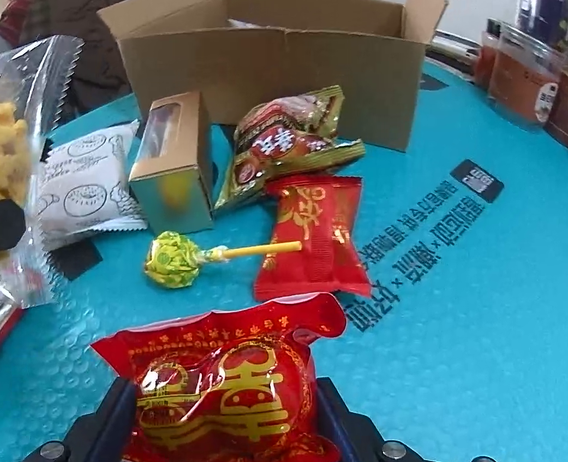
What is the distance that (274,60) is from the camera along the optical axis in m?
0.21

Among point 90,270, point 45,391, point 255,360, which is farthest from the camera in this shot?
point 90,270

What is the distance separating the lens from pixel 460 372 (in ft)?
0.42

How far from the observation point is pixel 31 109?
8.7cm

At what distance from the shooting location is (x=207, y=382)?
0.279 feet

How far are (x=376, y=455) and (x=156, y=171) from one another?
0.486 ft

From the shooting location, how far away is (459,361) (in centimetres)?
13.2

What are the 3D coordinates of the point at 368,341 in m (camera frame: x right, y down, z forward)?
(0.038, 0.047, 0.140)

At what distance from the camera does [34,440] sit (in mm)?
98

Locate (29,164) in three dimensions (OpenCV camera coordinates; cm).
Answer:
(-8.4, -2.8, 9.0)

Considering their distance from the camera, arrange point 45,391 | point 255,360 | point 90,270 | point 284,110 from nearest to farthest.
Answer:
1. point 255,360
2. point 45,391
3. point 90,270
4. point 284,110

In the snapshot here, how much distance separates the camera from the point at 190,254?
149 millimetres

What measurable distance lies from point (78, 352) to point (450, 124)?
33.9 cm

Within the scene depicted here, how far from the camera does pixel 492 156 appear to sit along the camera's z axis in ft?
0.82

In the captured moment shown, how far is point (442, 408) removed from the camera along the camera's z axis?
11.7 cm

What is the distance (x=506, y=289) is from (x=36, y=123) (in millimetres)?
230

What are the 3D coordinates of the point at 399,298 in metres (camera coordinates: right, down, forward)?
(0.057, 0.030, 0.155)

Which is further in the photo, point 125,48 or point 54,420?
point 125,48

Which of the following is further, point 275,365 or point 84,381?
point 84,381

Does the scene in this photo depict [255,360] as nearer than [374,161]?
Yes

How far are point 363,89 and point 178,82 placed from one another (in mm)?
140

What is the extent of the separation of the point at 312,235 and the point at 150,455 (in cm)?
10.9

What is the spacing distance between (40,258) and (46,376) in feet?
0.22
